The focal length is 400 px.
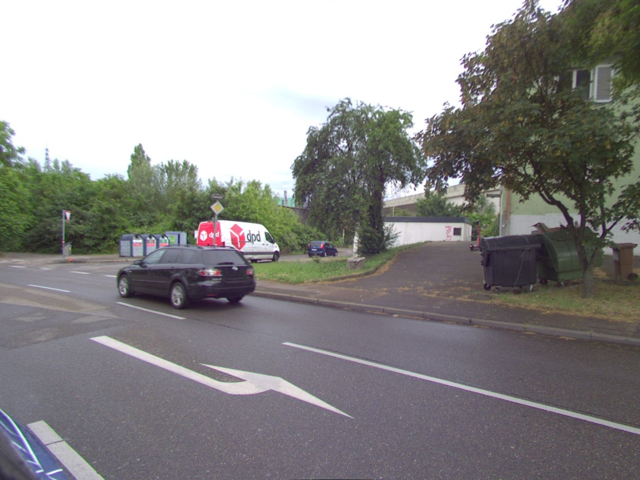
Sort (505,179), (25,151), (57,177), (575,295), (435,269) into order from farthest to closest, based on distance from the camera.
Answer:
(57,177), (25,151), (435,269), (505,179), (575,295)

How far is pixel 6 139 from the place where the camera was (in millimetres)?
30192

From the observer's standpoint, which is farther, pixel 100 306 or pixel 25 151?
pixel 25 151

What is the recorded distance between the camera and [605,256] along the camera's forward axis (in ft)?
28.2

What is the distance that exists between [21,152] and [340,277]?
104ft

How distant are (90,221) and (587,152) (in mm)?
36715

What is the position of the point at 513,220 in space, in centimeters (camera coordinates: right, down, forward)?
(766, -74, 1546)

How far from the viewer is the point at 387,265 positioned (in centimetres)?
1519

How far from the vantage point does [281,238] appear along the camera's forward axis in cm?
4469

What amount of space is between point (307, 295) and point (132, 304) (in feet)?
14.4

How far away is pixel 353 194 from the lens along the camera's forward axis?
16556 mm

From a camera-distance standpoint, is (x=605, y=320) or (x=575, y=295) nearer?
(x=605, y=320)

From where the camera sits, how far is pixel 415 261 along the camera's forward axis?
15.6 meters

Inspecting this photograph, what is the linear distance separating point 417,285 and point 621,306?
513cm

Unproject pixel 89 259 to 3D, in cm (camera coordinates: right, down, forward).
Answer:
(-1775, 142, 3164)

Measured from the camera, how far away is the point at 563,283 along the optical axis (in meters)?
9.72

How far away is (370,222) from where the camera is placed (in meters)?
18.7

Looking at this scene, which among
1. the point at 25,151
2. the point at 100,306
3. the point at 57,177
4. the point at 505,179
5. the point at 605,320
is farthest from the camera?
the point at 57,177

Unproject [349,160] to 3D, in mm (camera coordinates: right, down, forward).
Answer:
(1289, -3357, 17223)

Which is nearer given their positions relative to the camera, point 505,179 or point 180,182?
point 505,179

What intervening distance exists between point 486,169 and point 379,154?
28.4ft

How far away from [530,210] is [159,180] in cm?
3706

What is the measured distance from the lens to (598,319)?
7222 mm
